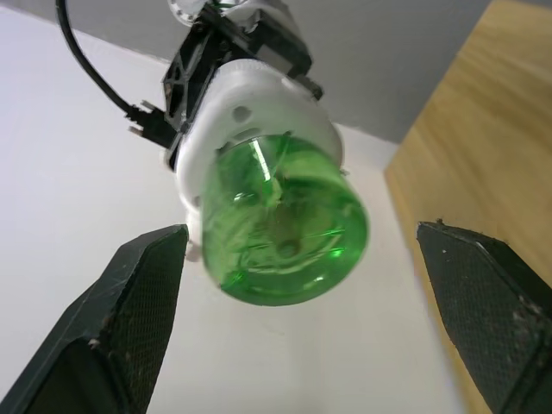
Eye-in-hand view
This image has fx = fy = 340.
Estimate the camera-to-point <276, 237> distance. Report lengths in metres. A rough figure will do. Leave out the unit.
0.09
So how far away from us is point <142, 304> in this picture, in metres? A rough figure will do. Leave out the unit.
0.07
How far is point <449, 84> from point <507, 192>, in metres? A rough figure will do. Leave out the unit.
0.24
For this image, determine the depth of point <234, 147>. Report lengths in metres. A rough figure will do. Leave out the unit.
0.11
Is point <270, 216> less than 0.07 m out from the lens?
no
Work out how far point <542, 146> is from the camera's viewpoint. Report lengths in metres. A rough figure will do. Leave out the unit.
0.32
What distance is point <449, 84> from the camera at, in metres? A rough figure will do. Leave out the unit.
0.52
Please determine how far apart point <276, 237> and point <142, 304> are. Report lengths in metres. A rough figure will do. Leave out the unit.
0.04
